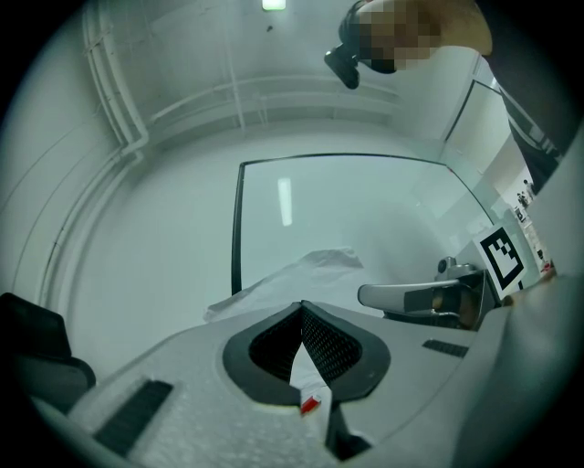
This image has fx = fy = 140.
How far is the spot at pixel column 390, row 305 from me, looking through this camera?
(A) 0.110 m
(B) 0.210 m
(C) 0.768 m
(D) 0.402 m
A
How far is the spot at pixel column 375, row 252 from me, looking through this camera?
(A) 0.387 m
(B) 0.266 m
B
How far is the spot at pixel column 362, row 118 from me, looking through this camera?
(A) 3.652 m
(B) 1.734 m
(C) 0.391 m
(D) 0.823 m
B
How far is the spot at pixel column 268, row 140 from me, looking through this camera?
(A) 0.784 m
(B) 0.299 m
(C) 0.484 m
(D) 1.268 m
D
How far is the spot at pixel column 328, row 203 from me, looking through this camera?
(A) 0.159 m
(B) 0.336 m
B
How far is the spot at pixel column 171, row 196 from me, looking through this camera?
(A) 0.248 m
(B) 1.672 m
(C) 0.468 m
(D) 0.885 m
D
